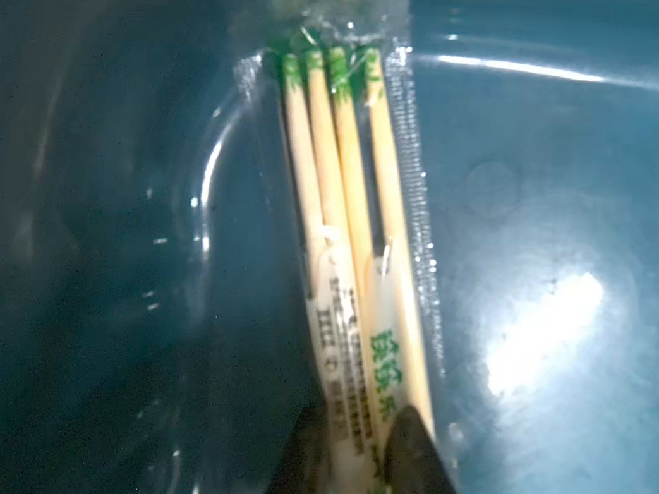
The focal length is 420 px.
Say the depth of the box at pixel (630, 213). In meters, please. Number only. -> 0.09
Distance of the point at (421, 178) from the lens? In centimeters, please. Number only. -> 9
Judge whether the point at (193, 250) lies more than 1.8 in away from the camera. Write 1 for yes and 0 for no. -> 1
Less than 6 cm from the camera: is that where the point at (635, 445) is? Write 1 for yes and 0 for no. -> 0
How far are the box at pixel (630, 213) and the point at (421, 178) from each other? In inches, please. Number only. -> 2
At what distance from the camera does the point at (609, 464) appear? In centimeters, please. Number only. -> 10
